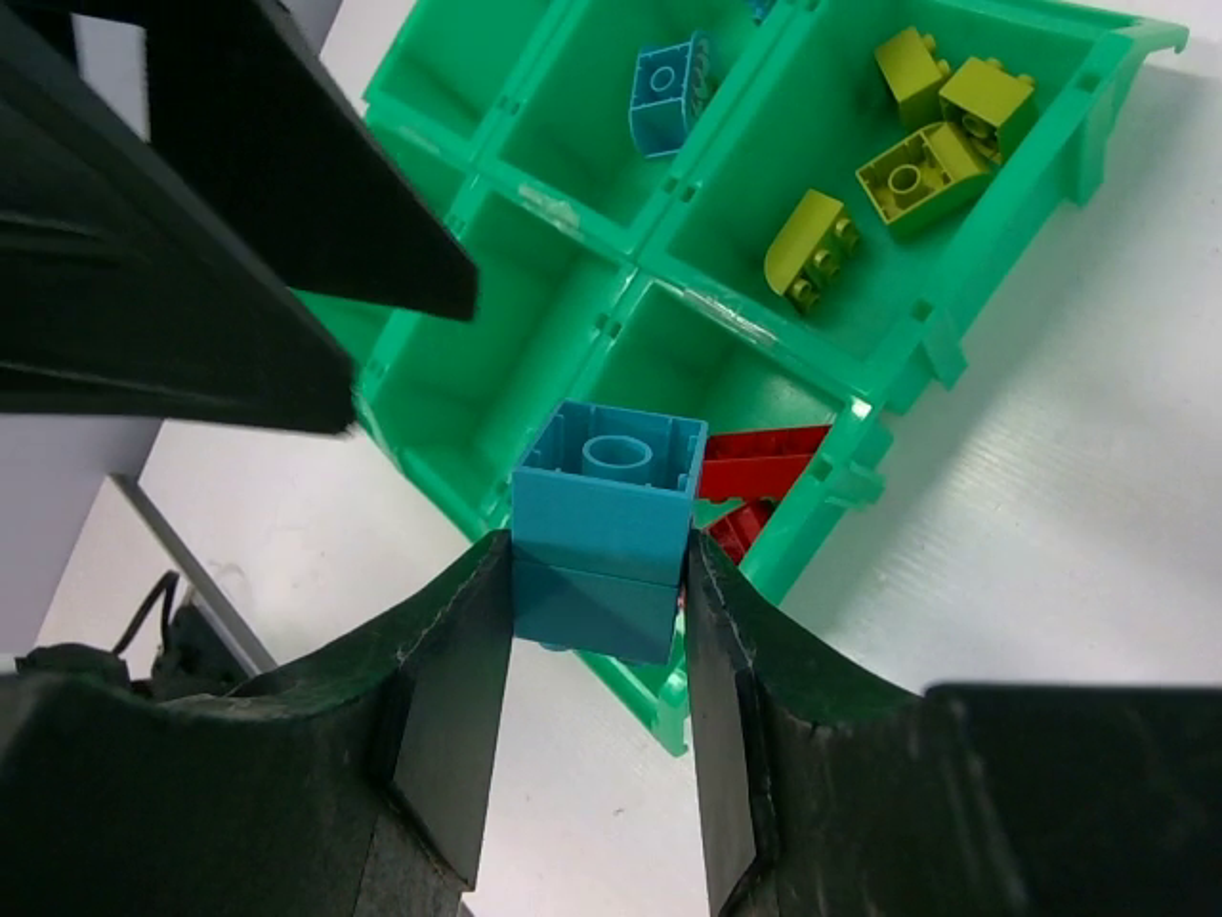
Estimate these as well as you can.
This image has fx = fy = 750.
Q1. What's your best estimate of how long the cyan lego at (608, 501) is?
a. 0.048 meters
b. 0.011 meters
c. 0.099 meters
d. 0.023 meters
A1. a.

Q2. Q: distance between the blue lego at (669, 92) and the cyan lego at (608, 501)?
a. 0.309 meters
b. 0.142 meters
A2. a.

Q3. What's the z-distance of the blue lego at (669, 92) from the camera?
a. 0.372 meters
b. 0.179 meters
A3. a.

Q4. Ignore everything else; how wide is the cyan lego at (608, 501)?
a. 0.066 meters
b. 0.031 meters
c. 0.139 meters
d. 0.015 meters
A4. b.

